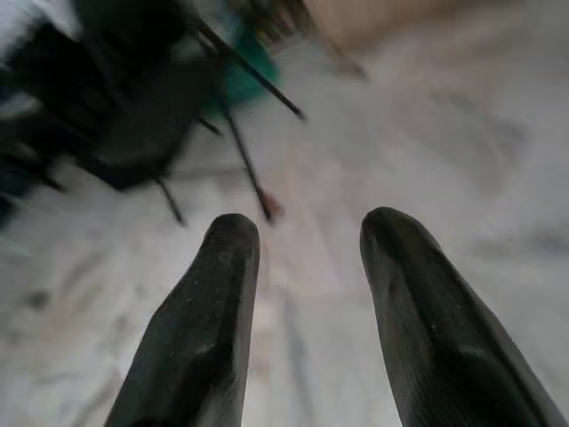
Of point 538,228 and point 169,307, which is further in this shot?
point 538,228

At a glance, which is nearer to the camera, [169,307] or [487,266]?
[169,307]

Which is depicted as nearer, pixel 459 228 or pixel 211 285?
pixel 211 285

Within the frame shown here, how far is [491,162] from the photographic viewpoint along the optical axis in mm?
830

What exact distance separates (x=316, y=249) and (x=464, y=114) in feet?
1.662

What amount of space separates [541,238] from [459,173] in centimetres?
21.9

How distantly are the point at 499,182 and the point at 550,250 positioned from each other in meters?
0.174

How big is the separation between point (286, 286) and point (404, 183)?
39.8cm

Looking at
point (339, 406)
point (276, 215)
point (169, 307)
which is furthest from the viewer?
point (276, 215)

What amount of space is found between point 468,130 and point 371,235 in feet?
3.001

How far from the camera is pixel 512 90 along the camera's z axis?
86.9 cm

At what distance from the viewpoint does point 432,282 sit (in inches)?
2.60

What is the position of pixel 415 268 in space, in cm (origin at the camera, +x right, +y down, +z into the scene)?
(2.5, 1.1, 7.0)

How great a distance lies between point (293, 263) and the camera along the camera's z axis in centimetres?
97.0

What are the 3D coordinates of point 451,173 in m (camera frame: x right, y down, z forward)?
(0.389, -0.097, 0.858)

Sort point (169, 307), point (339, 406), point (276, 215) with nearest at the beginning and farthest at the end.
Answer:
1. point (169, 307)
2. point (339, 406)
3. point (276, 215)

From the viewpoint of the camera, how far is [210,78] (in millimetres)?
858

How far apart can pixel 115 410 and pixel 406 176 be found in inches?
36.29

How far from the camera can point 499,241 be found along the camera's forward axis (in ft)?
2.554

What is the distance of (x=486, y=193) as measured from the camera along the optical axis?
81.2cm

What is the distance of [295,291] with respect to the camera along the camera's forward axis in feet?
3.041

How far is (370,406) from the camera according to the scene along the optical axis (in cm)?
73.0

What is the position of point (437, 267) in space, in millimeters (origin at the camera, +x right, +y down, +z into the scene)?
(29, 10, 69)
